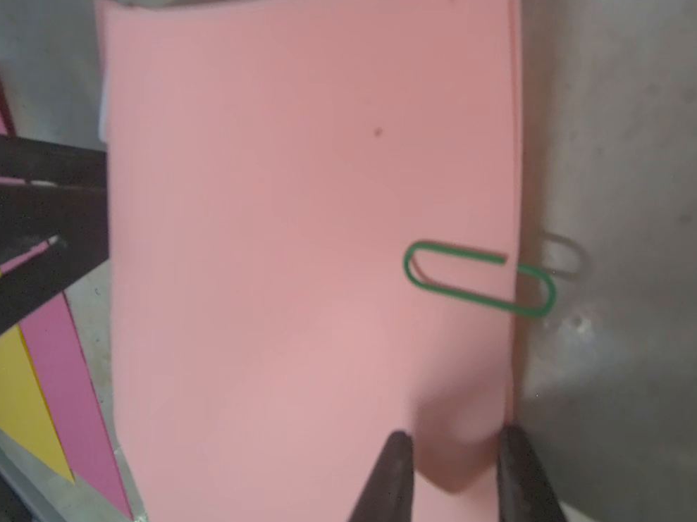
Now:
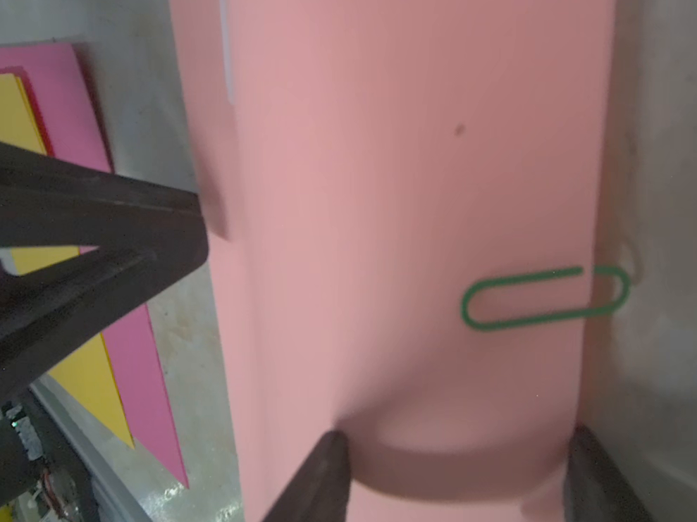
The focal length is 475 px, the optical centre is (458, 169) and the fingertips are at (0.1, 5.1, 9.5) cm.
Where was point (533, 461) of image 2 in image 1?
[466, 452]
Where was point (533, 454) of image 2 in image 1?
[465, 443]
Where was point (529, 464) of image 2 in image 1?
[463, 454]
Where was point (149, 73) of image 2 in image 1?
[61, 91]
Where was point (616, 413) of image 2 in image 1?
[540, 413]
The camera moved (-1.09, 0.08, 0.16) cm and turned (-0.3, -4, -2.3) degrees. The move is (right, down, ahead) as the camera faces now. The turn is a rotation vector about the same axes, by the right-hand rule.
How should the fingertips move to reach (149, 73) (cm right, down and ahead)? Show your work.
Match in image 1: (61, 91)
Lens distortion: small
Without the rotation = (61, 91) rotated by (0.3, 4, 2.3) degrees = (117, 78)
Parallax in x = 117 − 149 = -32 px
Pixels from centre = 117 − 458 = -341 px
Depth = (focal length × move right − pixels from centre × move ahead) ÷ parallax = (475 × (-1.09) − (-341) × 0.16) ÷ (-32) = (-517.75 − (-54.56)) ÷ (-32) = -463.19 ÷ (-32) = 14.5 cm
Right of the camera = (x − centre x) × depth ÷ focal length = (149 − 458) × 14.5 ÷ 475 = -9.4 cm
Down from the camera = (y − centre y) × depth ÷ focal length = (73 − 169) × 14.5 ÷ 475 = -2.9 cm
From the fingertips = (right, down, depth) − fingertips = (-9.4, -2.9, 14.5) − (0.1, 5.1, 9.5) = (-9.5, -8.0, 5.0) cm
Between the fingers? no
